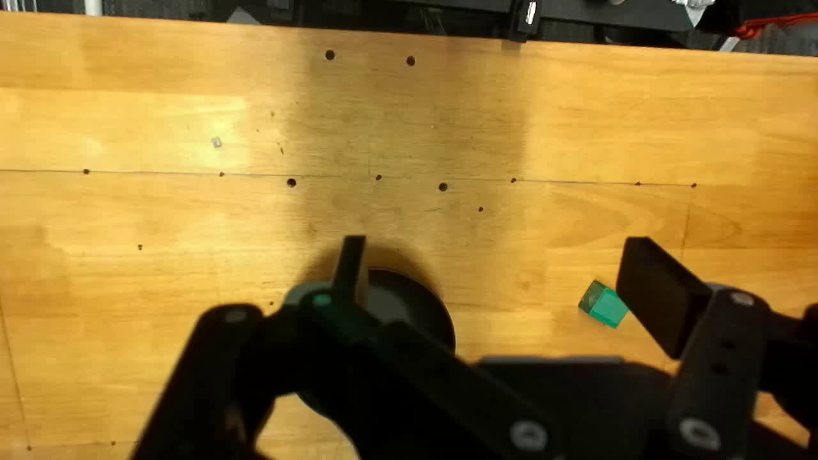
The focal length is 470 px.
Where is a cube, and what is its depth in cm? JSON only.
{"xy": [604, 305], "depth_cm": 53.2}
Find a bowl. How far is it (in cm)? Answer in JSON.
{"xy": [422, 306], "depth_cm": 51.2}
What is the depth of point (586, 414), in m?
0.081
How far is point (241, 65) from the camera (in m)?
0.463
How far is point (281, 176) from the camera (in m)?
0.485
